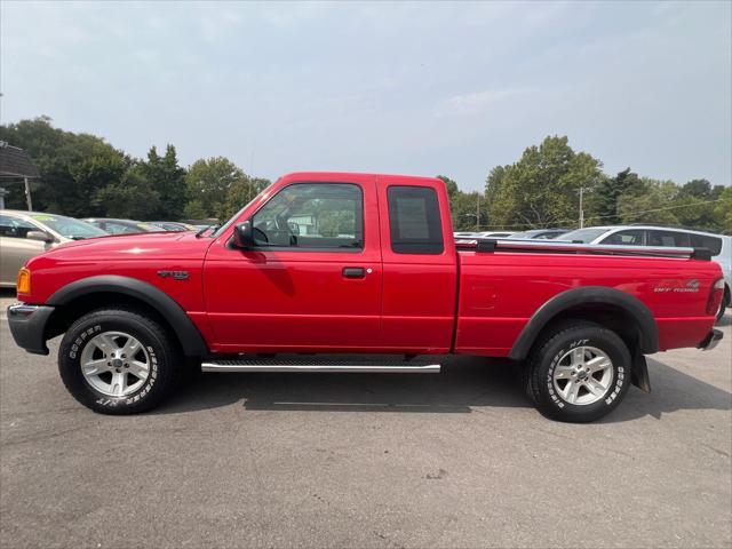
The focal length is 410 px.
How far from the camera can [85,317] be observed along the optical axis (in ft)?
10.5

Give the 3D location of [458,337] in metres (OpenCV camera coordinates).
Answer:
(0.74, 0.51, 3.30)

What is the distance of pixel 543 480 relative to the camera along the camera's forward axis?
2.62 metres

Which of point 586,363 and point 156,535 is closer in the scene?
point 156,535

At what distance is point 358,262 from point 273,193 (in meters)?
0.87

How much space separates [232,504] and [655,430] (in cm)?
325

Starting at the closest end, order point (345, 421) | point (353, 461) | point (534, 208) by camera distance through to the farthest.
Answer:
point (353, 461)
point (345, 421)
point (534, 208)

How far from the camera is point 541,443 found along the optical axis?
3.05 m

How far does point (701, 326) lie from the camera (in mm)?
3432

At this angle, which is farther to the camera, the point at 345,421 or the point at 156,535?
the point at 345,421

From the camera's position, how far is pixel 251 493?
2.40 meters

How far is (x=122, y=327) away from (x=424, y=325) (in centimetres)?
235

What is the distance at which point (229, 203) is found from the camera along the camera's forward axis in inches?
2776

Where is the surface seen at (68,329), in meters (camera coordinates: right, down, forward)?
(-2.40, 0.45, 3.30)

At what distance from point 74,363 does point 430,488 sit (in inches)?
111

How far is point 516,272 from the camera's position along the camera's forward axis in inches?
125

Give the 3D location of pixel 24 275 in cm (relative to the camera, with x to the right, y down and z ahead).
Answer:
(-269, 0, 323)

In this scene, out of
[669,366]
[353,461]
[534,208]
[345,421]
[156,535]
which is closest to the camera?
[156,535]

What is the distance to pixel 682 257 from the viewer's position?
3.60 meters

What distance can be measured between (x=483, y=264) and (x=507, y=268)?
0.63 feet

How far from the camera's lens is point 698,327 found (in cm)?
343

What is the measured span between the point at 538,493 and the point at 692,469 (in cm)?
124
